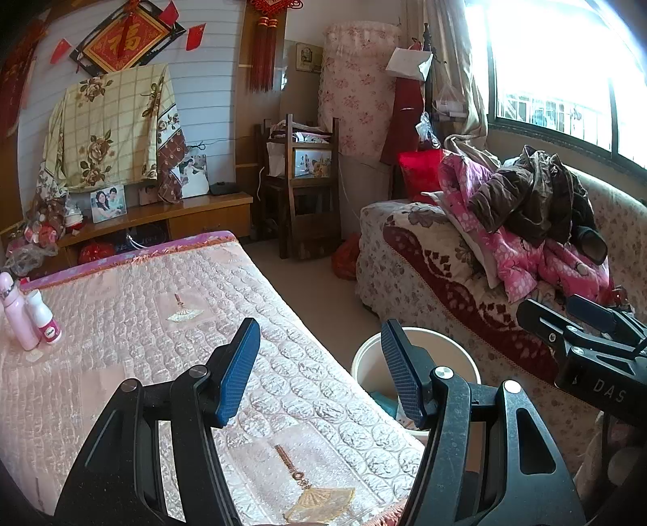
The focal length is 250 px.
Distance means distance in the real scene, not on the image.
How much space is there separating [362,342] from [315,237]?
0.785 metres

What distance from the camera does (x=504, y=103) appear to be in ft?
3.556

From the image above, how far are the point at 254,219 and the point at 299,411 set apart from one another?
1.704 m

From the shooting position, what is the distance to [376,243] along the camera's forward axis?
3.113 feet

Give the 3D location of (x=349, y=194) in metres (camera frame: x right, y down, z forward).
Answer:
(0.201, -0.478, 1.653)

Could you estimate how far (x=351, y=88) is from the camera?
1.386 metres

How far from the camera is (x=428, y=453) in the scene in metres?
0.047

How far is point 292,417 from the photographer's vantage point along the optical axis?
0.251m

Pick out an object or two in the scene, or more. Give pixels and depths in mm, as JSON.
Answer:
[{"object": "pink quilted cover", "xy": [142, 332], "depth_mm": 345}]

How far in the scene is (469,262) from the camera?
0.666m

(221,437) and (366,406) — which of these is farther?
(366,406)

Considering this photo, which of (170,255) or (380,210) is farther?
(380,210)

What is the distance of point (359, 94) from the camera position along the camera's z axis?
1.395 m

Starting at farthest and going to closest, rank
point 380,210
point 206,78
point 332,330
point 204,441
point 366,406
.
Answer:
point 206,78 → point 332,330 → point 380,210 → point 366,406 → point 204,441

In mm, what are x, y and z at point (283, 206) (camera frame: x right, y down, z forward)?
(-222, -349, 1460)

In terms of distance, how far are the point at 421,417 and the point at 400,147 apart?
1.548 m

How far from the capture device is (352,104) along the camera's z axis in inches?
56.59

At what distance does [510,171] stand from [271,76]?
1649mm
